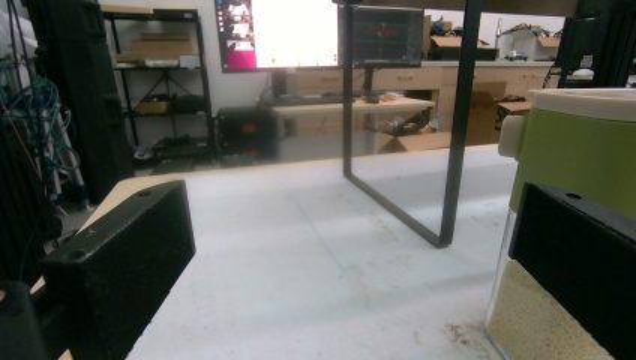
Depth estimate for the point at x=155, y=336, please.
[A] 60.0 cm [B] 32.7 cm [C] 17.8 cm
C
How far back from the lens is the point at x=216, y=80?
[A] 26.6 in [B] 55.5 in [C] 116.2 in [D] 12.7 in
C
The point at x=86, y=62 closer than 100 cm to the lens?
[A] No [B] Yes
A
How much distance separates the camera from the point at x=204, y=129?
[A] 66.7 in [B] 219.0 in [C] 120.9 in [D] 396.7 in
C
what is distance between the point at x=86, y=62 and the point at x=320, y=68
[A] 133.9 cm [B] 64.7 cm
A
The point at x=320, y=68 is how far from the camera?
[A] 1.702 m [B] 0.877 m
A
